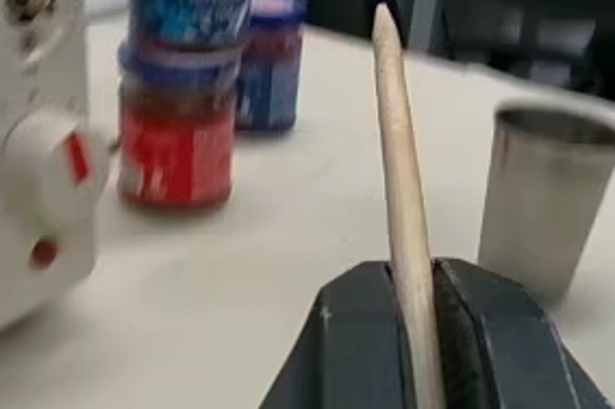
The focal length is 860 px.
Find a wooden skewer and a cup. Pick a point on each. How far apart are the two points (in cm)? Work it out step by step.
Wooden skewer: pixel (409, 255), depth ≈ 9.7 cm
Cup: pixel (550, 201), depth ≈ 38.7 cm
Gap across the image ≈ 8.6 cm
Depth gap = 38.7 - 9.7 = 29.0 cm
Distance = sqrt(gap across the image^2 + depth gap^2) = sqrt(8.6^2 + 29.0^2) = 30.2 cm
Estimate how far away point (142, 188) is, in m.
0.44
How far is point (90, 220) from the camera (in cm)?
33.1
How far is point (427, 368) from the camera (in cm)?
8.2
